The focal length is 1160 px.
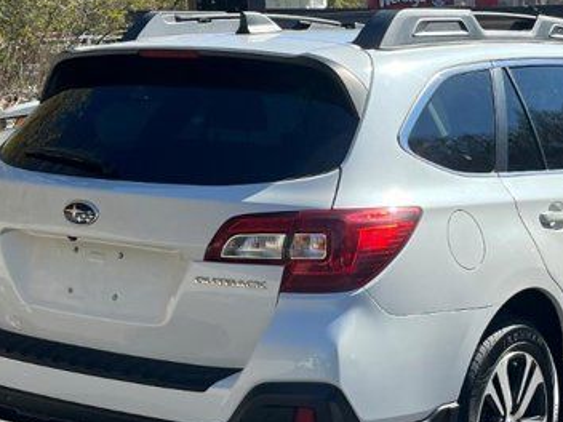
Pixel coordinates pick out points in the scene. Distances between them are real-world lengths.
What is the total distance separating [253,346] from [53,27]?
2068cm

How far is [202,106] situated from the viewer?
3917 mm

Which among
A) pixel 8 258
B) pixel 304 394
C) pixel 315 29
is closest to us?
pixel 304 394

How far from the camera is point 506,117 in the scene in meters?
4.46

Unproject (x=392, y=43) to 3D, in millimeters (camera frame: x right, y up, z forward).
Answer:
(395, 592, 4147)

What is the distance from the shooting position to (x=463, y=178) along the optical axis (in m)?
4.05

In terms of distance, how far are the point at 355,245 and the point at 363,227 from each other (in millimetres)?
65

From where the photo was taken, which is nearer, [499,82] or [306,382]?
[306,382]

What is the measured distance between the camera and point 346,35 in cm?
444

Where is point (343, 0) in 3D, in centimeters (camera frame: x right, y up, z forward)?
(334, 1131, 6335)

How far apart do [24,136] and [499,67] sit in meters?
1.83

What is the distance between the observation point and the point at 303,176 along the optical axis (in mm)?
3640

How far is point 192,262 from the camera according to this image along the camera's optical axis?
11.9 feet

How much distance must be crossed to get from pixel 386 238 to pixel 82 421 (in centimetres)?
115

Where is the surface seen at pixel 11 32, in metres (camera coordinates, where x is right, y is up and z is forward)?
(-5.06, 3.35, 22.54)

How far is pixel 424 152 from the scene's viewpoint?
156 inches

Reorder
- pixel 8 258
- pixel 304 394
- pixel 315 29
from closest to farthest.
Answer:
pixel 304 394, pixel 8 258, pixel 315 29

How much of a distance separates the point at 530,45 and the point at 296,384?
82.9 inches

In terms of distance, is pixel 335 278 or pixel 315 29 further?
pixel 315 29

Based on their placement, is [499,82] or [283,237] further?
[499,82]

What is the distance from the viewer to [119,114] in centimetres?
409

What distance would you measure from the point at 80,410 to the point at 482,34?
7.06 ft

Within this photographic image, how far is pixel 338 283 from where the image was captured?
11.5ft
